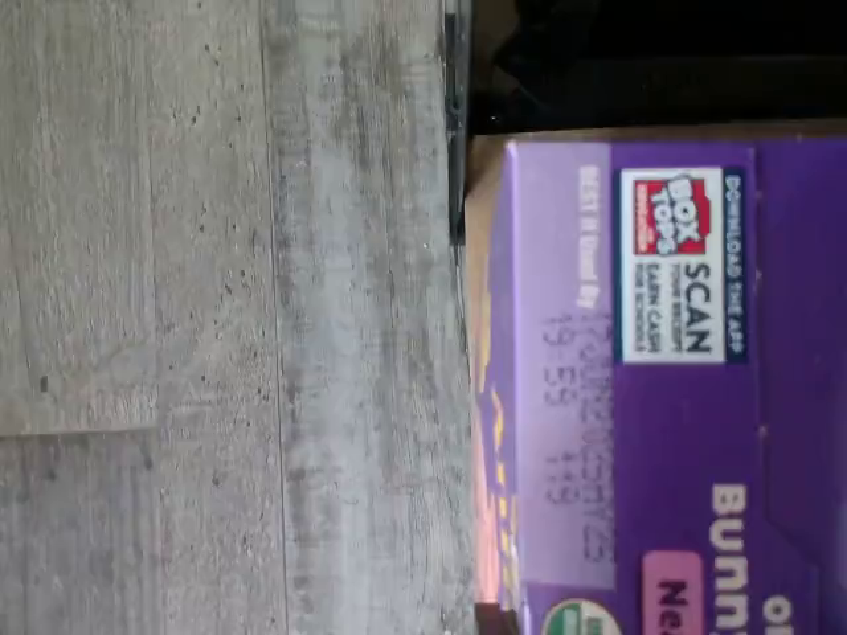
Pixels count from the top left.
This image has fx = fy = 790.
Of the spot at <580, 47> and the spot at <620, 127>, the spot at <580, 47> is higher.
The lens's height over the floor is 37.8 centimeters.
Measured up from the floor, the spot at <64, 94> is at 0.0 centimeters.
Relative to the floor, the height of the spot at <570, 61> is 13.8 centimeters.
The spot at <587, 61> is 13.8 centimeters above the floor.
